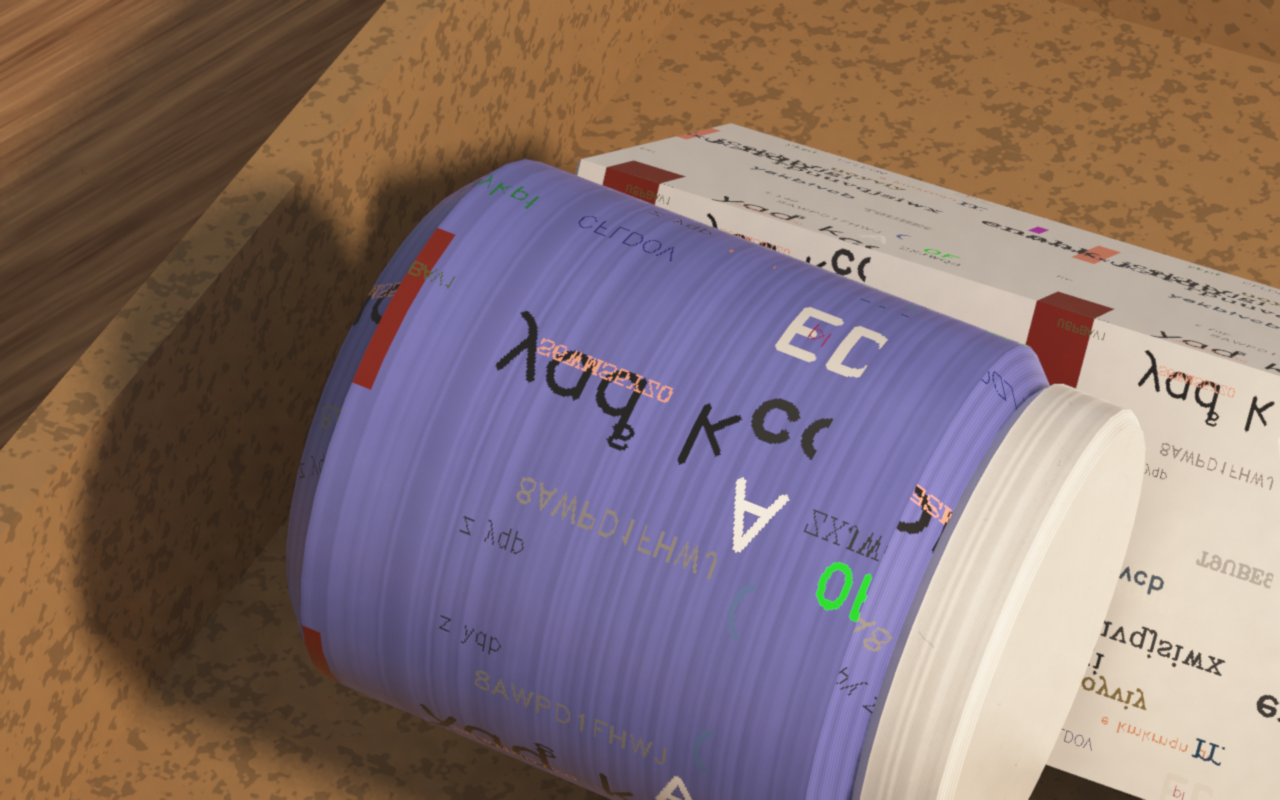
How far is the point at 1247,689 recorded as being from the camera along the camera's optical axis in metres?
0.62

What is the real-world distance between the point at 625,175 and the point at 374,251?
9.5 cm

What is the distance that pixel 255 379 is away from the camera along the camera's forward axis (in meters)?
0.70

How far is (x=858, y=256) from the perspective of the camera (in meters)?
0.64

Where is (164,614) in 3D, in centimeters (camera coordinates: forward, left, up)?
(69.7, 8.5, -3.8)

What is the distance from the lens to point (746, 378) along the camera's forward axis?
22.38 inches

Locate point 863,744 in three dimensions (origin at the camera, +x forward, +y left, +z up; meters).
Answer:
(0.562, -0.032, -0.050)

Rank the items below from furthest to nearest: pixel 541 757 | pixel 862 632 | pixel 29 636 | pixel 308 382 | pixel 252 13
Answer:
pixel 252 13, pixel 308 382, pixel 29 636, pixel 541 757, pixel 862 632

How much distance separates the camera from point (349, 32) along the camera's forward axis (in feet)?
2.77

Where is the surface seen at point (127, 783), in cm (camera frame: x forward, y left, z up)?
(68.8, 9.0, -6.8)

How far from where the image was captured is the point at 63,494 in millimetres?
648

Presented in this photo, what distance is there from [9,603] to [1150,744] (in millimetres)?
188

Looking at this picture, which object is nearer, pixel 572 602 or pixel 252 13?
pixel 572 602

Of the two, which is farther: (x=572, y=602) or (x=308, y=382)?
(x=308, y=382)

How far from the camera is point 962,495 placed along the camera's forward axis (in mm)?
561

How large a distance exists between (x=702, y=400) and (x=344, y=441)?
0.05 metres

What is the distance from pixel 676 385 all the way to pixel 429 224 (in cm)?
5.0

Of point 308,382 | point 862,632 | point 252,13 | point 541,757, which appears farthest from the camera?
point 252,13

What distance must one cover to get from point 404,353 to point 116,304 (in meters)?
0.22

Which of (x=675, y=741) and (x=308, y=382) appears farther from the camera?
(x=308, y=382)

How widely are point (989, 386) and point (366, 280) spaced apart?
0.19 m

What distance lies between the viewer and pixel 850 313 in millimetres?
581

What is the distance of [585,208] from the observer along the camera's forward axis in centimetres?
59.5
